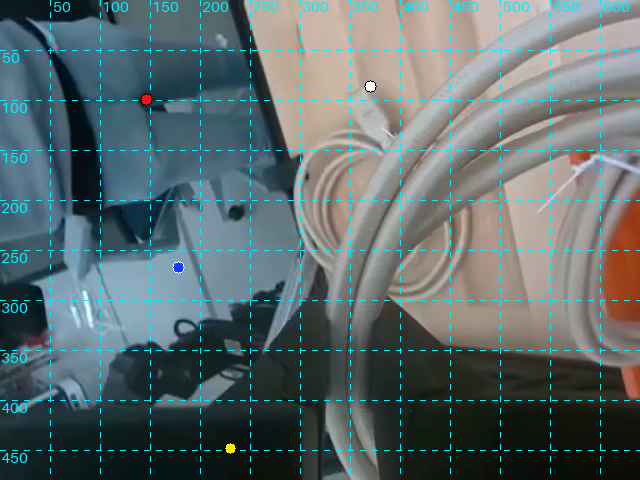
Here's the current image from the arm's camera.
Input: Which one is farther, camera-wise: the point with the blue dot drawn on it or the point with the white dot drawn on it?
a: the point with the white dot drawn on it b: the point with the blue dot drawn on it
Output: b
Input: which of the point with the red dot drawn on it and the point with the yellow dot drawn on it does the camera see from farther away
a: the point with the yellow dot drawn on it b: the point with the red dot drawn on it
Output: b
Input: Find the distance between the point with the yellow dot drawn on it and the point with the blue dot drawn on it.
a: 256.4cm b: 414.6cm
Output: a
